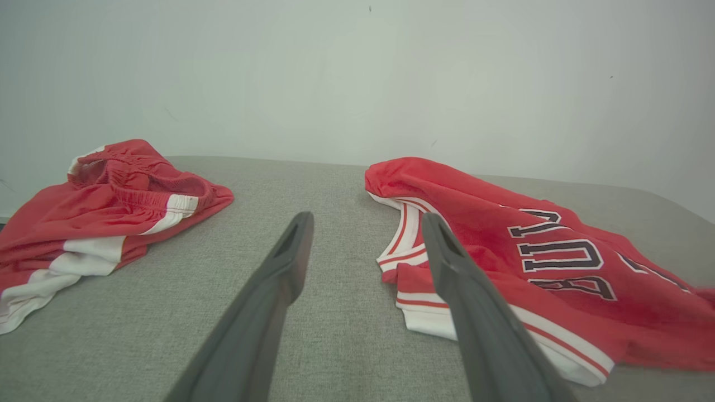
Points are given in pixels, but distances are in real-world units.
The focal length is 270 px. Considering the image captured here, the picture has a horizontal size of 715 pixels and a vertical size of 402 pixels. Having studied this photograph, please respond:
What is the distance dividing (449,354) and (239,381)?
6.92 inches

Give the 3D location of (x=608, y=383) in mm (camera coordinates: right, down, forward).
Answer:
(182, 124, 183)

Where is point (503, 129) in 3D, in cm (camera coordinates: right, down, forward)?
(34.2, -19.5, 62.4)

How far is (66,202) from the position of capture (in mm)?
239

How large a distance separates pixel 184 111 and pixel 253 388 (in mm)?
654

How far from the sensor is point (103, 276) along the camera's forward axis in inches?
8.54

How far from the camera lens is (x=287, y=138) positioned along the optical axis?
600 millimetres

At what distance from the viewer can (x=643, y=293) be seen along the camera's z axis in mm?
201

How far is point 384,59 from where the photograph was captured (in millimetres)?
537

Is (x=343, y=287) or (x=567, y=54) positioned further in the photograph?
(x=567, y=54)

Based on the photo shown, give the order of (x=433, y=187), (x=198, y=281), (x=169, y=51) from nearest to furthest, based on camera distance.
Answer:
(x=198, y=281), (x=433, y=187), (x=169, y=51)

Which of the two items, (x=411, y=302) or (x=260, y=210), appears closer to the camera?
(x=411, y=302)

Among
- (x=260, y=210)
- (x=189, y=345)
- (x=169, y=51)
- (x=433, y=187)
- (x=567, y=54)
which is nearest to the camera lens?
(x=189, y=345)

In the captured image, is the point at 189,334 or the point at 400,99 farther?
the point at 400,99

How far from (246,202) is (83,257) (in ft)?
0.496

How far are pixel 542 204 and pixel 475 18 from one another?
1.474 feet

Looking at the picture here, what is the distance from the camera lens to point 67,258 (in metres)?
0.203

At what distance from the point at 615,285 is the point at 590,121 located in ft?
2.023

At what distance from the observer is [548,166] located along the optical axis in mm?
680

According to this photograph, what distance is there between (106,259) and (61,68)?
0.579m

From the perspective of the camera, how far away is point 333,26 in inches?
19.84

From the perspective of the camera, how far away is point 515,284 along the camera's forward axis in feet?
0.685

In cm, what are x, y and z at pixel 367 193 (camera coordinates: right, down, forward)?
(1.4, -2.6, 36.0)
